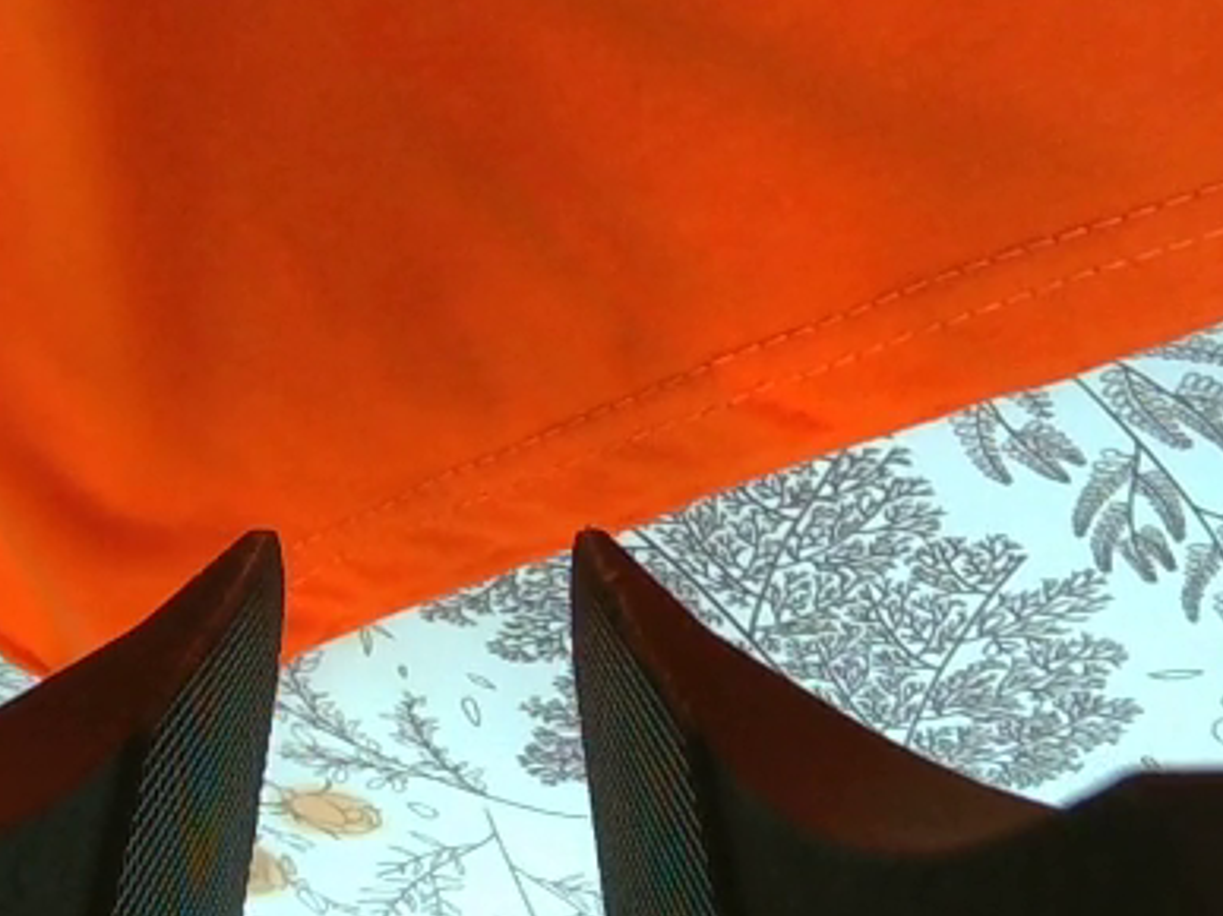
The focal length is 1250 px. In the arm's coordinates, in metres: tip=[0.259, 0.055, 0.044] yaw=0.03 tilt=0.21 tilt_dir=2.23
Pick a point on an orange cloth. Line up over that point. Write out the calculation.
Orange cloth: at (421, 99)
Going straight down, the gripper lands at: (455, 377)
Offset right in the picture ≈ -0.004 m
Offset up in the picture ≈ 0.043 m
Picture right, in the arm's axes = (cos(yaw), sin(yaw)) = (cos(0.03), sin(0.03)) = (1.000, 0.030)
Picture up, in the arm's axes = (-sin(yaw), cos(yaw)) = (-0.030, 1.000)
Move = offset right × picture right + offset up × picture up = -0.004 × (1.000, 0.030) + 0.043 × (-0.030, 1.000) = (-0.005, 0.043) m
Target = tip + move = (0.259, 0.055) + (-0.005, 0.043) = (0.254, 0.098) m
Length of the move = √((-0.005)² + 0.043²) = 0.043 m
Already lined up (within 0.02 m)? 0.043 ≥ 0.02, so no
